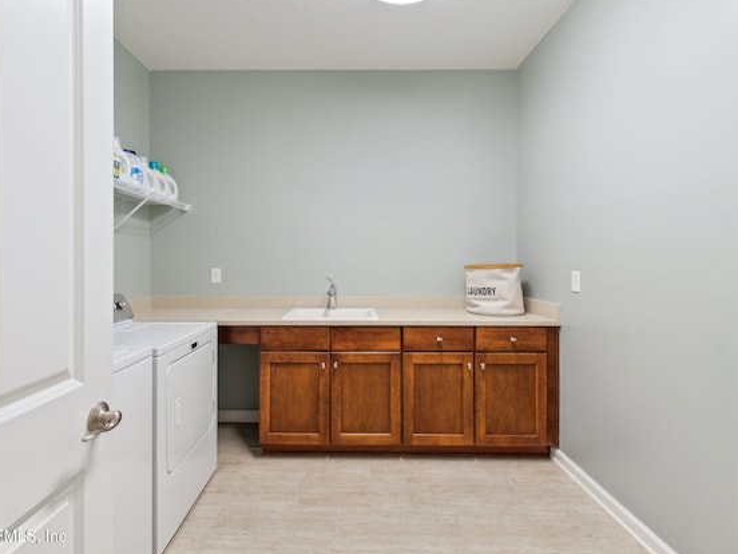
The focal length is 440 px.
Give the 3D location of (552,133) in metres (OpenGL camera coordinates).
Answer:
(1.07, 0.84, -2.64)

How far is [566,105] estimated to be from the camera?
2483mm

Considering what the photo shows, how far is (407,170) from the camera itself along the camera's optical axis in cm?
315

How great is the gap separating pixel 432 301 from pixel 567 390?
1.03 metres

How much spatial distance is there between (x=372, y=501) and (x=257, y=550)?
1.98 feet

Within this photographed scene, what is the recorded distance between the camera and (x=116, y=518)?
1372 millimetres

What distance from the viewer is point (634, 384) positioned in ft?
6.30

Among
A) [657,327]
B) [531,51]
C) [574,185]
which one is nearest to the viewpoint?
[657,327]

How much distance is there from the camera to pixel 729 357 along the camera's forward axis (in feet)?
4.76

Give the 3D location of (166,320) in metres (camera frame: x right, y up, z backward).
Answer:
(-1.22, -0.26, -2.58)

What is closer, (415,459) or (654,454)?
(654,454)

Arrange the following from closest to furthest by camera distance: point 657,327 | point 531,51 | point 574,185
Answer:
point 657,327 → point 574,185 → point 531,51

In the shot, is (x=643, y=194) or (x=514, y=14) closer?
(x=643, y=194)

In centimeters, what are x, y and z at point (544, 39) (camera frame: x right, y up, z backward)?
(105, 143, -272)

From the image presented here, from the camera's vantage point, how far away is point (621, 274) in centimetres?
200

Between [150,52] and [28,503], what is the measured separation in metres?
2.99

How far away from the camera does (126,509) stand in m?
1.43

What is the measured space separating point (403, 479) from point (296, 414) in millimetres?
698

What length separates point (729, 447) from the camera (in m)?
1.45

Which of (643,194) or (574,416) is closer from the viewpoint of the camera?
(643,194)

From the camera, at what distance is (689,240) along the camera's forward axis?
1609 millimetres

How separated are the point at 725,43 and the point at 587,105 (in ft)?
2.67

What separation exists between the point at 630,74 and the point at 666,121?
34 centimetres
